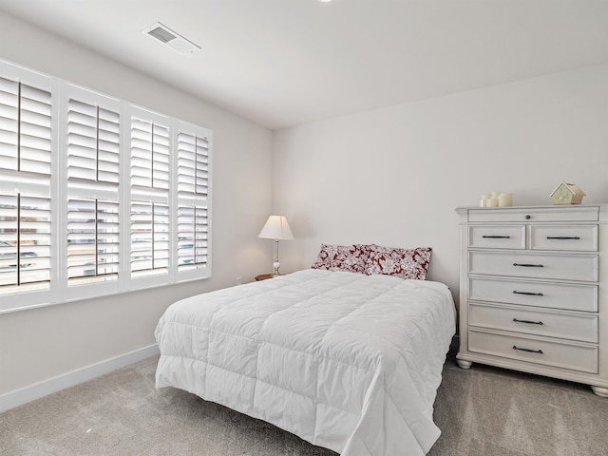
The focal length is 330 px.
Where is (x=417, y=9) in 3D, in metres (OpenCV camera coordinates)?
(0.71, -1.37, 2.03)

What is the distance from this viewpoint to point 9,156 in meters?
2.06

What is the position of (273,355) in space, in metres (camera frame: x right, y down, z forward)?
(-0.16, 0.65, 1.66)

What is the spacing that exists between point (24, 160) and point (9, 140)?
134 millimetres

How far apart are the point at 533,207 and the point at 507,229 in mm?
251

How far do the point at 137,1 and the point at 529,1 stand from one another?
7.78ft

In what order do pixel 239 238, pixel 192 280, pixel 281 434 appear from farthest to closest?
1. pixel 239 238
2. pixel 192 280
3. pixel 281 434

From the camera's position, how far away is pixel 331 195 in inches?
160

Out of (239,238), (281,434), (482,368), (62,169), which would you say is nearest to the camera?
(281,434)

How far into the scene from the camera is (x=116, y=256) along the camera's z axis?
8.66ft

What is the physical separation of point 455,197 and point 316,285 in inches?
67.6

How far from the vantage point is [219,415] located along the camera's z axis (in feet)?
6.56

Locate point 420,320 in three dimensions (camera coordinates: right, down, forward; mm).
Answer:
(686, 546, 1922)

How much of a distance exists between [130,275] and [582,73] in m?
4.21

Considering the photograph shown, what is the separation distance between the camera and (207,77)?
9.66 feet

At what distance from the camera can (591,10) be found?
205 cm

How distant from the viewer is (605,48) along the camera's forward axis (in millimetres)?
2494

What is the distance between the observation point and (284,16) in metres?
2.11

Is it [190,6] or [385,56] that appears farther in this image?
[385,56]

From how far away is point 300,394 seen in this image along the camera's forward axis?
5.17ft

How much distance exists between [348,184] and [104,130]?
2525mm

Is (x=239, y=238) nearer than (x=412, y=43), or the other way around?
(x=412, y=43)
